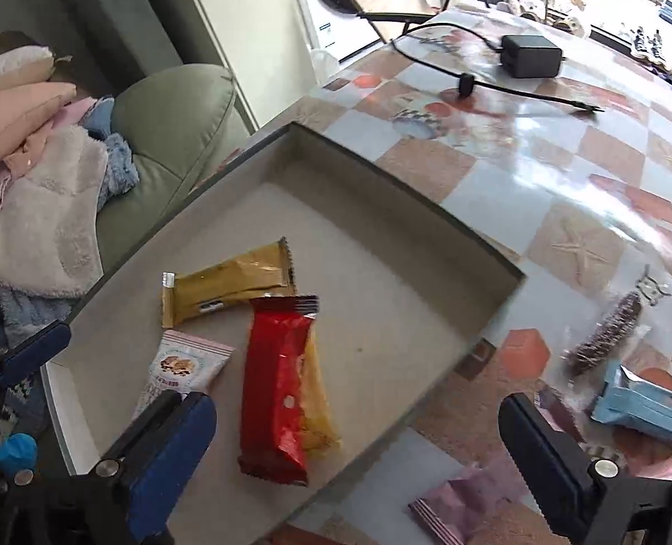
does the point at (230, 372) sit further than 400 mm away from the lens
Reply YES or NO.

NO

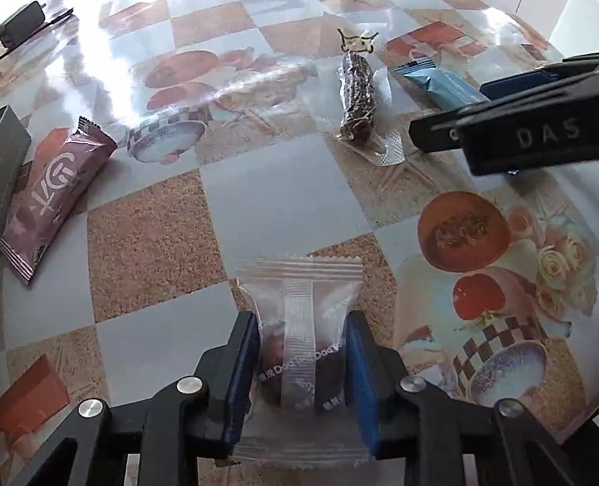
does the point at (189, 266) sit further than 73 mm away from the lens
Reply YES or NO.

YES

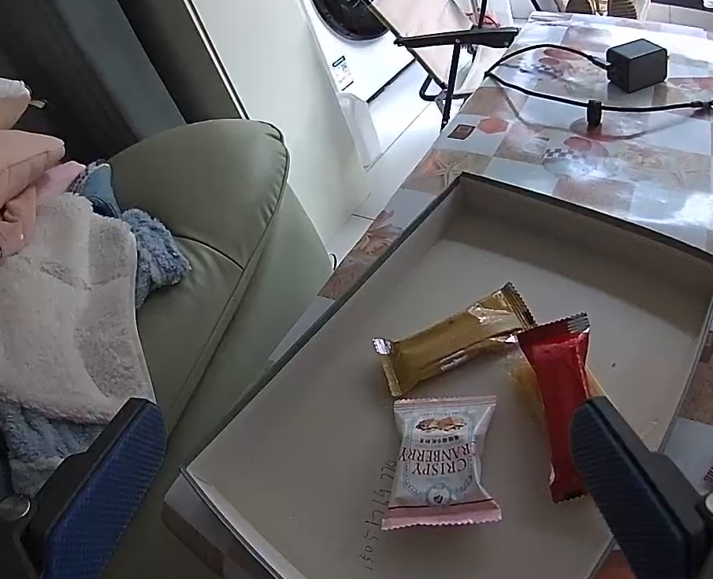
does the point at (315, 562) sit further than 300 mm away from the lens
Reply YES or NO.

NO

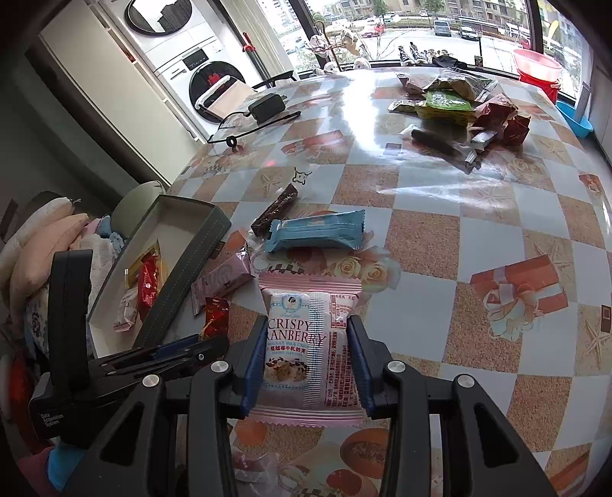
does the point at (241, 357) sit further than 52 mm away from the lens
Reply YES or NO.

YES

